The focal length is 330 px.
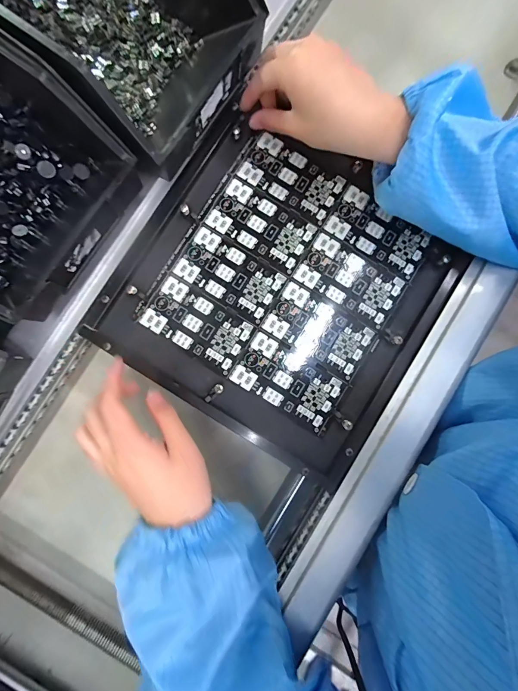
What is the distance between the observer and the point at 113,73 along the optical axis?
1.024 feet

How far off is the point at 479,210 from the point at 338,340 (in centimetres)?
15.1

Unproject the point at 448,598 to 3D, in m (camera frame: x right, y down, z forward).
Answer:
(0.118, 0.157, 0.208)

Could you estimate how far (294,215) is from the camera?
324mm

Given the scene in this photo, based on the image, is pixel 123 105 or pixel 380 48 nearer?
pixel 123 105

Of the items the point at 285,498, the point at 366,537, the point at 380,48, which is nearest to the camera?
the point at 366,537

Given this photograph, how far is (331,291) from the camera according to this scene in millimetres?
319

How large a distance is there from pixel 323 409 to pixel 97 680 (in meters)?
0.44

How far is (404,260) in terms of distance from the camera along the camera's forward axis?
1.063ft

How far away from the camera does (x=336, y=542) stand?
297 mm

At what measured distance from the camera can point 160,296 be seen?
0.32m

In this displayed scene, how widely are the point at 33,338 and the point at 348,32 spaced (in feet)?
1.93

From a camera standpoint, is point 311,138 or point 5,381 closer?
point 5,381

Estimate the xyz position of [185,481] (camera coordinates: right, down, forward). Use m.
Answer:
(-0.052, 0.096, 0.237)

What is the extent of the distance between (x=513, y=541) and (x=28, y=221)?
0.40 m

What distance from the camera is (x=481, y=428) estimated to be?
0.902ft

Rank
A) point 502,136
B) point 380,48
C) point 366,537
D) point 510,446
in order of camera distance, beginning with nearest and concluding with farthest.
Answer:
point 510,446 < point 502,136 < point 366,537 < point 380,48

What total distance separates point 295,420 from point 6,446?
269mm

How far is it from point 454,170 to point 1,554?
60.3 centimetres

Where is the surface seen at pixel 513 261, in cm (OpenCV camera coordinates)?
(22.9, -7.6, 30.1)

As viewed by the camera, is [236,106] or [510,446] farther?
[236,106]

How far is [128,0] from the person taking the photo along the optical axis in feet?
1.00

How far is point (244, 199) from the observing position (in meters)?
0.32
